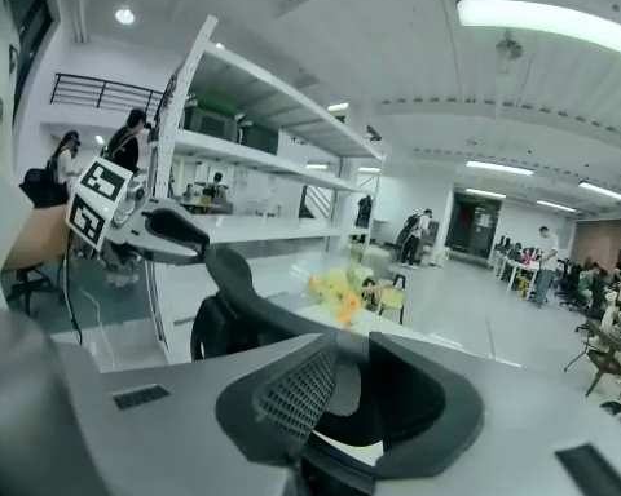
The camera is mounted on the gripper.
Subtracting the depth of point 445,109 from that of point 386,102 gives 1.8 ft.
Subtracting the depth of point 472,91 from that of point 441,105 gives 1.5 ft.
Subtracting the depth of point 331,275 from that of point 335,247 gives 6.8 ft.
Point 346,167 sits 7.8 ft from the camera.
A straight line from point 386,102 to point 472,91 would be 4.3 ft long.
The estimated distance from point 346,167 to point 441,105 is 5.3 ft.
